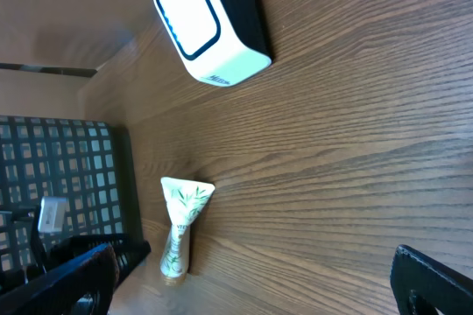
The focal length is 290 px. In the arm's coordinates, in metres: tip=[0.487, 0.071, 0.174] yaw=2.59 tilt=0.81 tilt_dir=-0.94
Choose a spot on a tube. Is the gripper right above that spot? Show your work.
Tube: pixel (187, 193)
Where the gripper would land: (414, 177)
Offset right in the picture ~ -0.280 m
Offset up in the picture ~ -0.066 m
Picture right, in the arm's axes = (cos(yaw), sin(yaw)) = (cos(2.59), sin(2.59)) = (-0.852, 0.524)
Picture up, in the arm's axes = (-sin(yaw), cos(yaw)) = (-0.524, -0.852)
Move = offset right * picture right + offset up * picture up = -0.280 * (-0.852, 0.524) + (-0.066) * (-0.524, -0.852) = (0.273, -0.090) m
Target = tip + move = (0.487, 0.071) + (0.273, -0.090) = (0.760, -0.019) m
Length of the move = sqrt(0.273**2 + (-0.090)**2) = 0.287 m
Lined up (within 0.02 m)? 0.287 >= 0.02, so no
